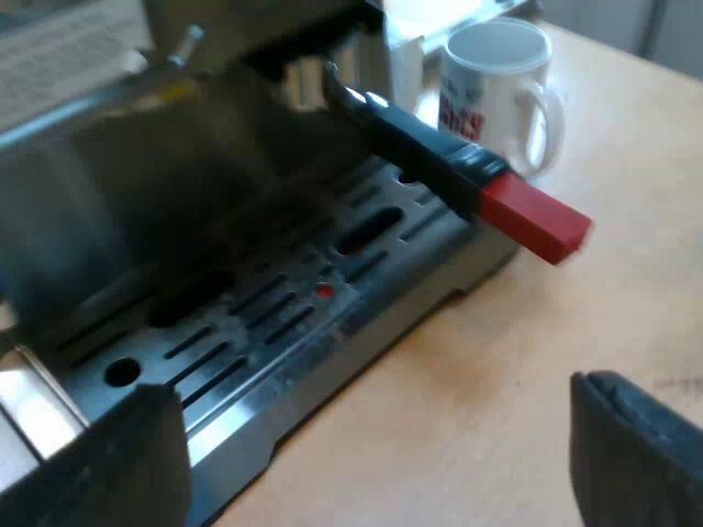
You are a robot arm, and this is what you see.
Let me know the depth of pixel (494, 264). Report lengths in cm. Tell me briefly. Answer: I'd say 44.9 cm.
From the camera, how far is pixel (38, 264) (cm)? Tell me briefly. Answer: Looks like 34.9 cm.
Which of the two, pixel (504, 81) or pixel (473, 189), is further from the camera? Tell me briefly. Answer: Pixel (504, 81) is deeper.
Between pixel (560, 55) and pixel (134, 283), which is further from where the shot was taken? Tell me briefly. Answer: Pixel (560, 55) is more distant.
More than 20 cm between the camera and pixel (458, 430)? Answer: Yes
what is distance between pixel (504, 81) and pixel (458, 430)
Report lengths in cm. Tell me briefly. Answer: I get 25.4 cm.
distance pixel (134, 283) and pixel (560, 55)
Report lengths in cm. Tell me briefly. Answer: Roughly 48.8 cm in a straight line.
